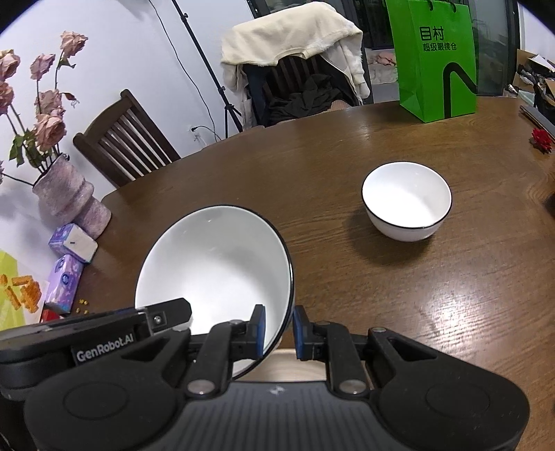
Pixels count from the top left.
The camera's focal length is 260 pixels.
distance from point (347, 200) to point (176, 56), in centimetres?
158.1 centimetres.
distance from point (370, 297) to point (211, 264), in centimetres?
19.3 centimetres.
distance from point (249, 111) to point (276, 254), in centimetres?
124.2 centimetres.
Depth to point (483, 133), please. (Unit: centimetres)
36.7 centimetres.
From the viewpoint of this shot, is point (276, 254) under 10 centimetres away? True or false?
False.
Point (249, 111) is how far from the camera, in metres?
1.160 metres.
